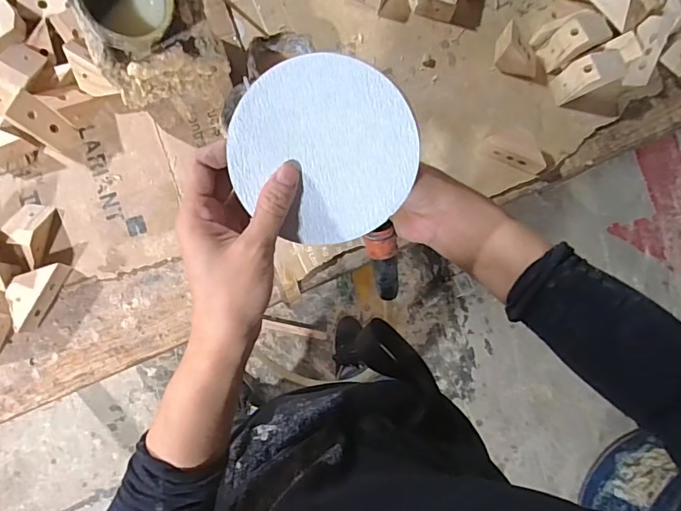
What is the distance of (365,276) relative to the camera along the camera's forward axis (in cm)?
138.1

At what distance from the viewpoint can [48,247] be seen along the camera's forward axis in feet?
1.774

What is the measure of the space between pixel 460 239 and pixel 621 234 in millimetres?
1374

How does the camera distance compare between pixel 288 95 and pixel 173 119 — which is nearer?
pixel 288 95

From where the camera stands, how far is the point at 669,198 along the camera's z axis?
60.30 inches

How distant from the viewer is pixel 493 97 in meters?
0.625

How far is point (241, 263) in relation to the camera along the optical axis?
28.4 cm

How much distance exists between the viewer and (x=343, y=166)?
0.312m

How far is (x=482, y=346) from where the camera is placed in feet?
4.529

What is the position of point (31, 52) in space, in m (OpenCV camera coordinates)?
(-0.358, -0.235, 0.523)

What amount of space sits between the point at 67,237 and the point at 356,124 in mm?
426

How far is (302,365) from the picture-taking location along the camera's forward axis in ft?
4.398

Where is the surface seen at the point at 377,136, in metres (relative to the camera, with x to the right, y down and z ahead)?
(0.023, -0.077, 0.301)

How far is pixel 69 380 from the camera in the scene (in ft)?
1.746

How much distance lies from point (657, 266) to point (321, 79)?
1.542 metres

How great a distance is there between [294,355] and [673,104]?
1.024m

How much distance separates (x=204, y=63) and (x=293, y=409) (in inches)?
13.49

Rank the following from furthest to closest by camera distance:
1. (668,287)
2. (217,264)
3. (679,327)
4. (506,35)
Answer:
1. (668,287)
2. (506,35)
3. (679,327)
4. (217,264)

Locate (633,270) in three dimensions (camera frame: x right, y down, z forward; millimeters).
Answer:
(896, 45, 1487)

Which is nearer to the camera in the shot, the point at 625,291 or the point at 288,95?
the point at 288,95

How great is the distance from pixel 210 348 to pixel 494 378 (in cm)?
123.5

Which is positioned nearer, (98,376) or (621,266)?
(98,376)

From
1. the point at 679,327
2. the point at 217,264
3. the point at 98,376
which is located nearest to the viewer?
the point at 217,264
